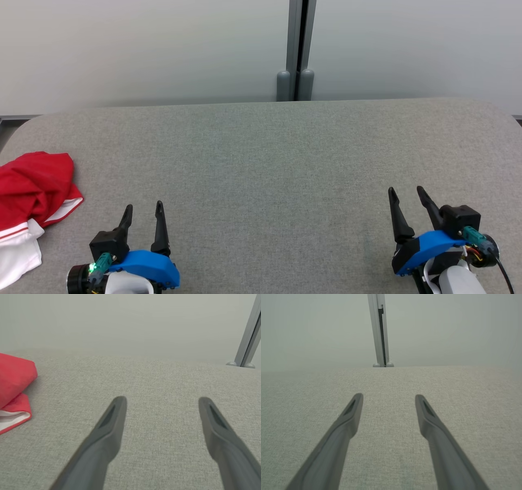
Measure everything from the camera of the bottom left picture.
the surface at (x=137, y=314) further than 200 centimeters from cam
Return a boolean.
false
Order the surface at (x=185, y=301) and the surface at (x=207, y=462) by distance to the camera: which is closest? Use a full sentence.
In the comparison between the surface at (x=185, y=301) and the surface at (x=207, y=462), the closer to the camera is the surface at (x=207, y=462).
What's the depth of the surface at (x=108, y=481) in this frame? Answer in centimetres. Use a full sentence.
Seen from the camera, the surface at (x=108, y=481) lies at a depth of 18.5 centimeters.
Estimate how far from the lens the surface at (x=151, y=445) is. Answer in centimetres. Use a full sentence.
Looking through the camera, the surface at (x=151, y=445) is about 21.2 centimeters away.
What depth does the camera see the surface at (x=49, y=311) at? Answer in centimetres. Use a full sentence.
Measured from the camera, the surface at (x=49, y=311) is 71.6 centimeters away.
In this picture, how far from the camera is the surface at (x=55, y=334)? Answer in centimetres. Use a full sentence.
Seen from the camera, the surface at (x=55, y=334) lies at a depth of 76.4 centimeters.
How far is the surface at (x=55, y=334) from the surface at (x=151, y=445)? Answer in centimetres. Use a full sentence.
Going straight from the surface at (x=55, y=334) to the surface at (x=151, y=445) covers 68.2 centimeters.
